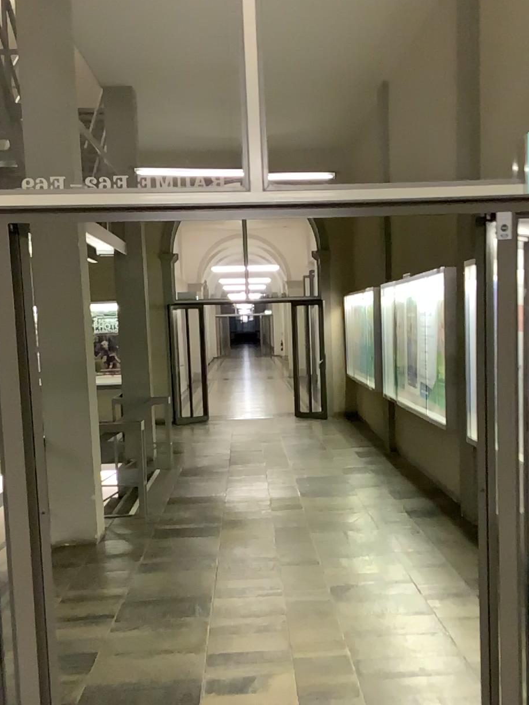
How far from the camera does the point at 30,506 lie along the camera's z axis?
3143 millimetres

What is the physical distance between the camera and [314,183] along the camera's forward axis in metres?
3.14

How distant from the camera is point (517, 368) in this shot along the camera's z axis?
11.4 ft

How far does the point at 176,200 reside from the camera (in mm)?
3102

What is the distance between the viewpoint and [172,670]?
4519 millimetres

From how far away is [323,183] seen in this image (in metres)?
3.13

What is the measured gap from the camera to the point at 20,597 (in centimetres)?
319
